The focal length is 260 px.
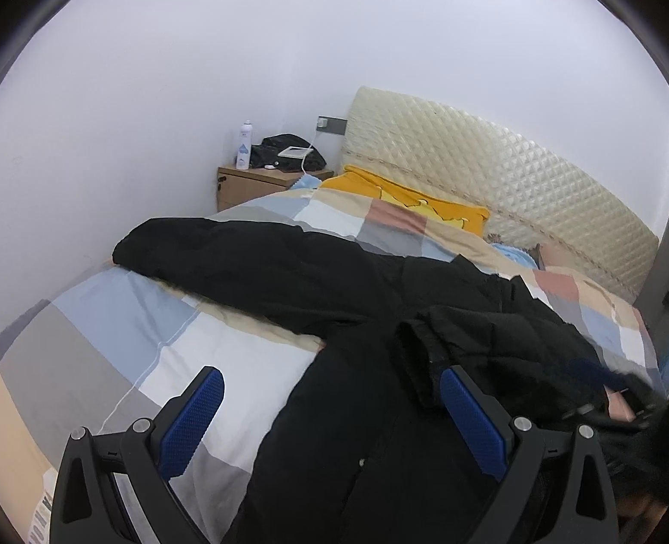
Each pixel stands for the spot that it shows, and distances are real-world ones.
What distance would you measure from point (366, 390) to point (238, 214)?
58.0 cm

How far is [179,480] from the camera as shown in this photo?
0.492 feet

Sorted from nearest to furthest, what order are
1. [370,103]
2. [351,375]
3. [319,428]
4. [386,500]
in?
[386,500], [319,428], [351,375], [370,103]

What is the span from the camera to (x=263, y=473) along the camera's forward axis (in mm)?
149

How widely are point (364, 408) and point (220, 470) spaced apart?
0.151 metres

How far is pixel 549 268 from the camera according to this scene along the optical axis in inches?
29.66

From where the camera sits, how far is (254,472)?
15.1 cm

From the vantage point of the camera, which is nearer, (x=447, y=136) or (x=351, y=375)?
(x=351, y=375)

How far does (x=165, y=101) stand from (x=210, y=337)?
0.948 m

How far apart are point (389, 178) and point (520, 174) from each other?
59.0 centimetres

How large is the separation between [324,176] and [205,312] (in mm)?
1071

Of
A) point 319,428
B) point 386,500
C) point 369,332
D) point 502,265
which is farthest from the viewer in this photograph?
point 502,265

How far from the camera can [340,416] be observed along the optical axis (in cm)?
20.8

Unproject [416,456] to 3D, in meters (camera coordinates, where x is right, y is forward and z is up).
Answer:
(0.074, 0.186, -0.163)

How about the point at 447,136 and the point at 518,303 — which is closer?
the point at 518,303

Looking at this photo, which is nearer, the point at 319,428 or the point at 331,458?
the point at 331,458

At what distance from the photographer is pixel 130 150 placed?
0.653 m

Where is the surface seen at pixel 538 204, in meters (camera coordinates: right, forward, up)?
(0.871, 0.860, 0.310)

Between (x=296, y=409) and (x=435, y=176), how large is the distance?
3.518ft

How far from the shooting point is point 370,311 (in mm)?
370

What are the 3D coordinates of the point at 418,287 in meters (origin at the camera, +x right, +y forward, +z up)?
(0.148, 0.451, -0.026)

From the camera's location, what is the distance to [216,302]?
0.371m

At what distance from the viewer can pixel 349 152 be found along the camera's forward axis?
113.9 centimetres
